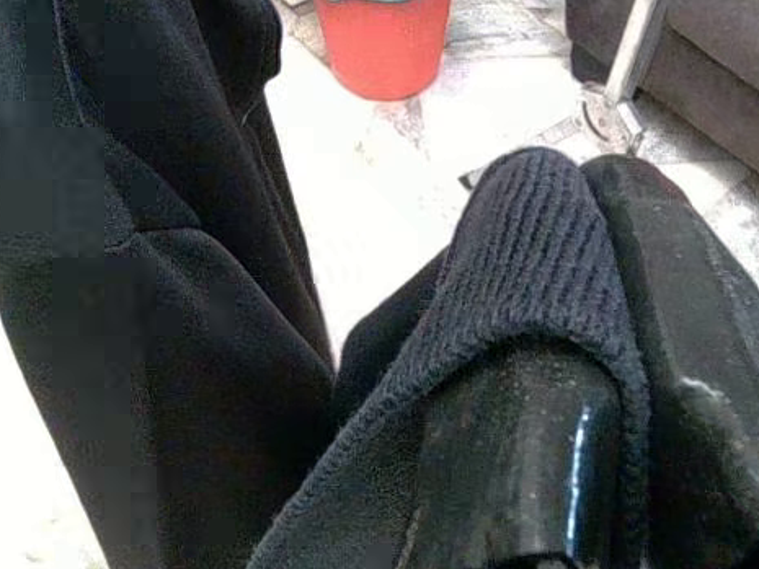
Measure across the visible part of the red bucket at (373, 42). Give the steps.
Physical size ≈ 18.3 cm
Edge pixels: (328, 51), (444, 29)
Size in pixels = √((444 − 328)² + (51 − 29)²) = 118 px
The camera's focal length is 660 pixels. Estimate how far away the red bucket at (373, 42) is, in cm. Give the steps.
Distance from the camera = focal length × physical size ÷ size in pixels = 660 × 18.3 ÷ 118 = 102.4 cm
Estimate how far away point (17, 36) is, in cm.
12.3
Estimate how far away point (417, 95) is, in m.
1.08
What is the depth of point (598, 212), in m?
0.07
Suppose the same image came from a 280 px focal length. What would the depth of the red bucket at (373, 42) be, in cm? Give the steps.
Distance from the camera = focal length × physical size ÷ size in pixels = 280 × 18.3 ÷ 118 = 43.4 cm
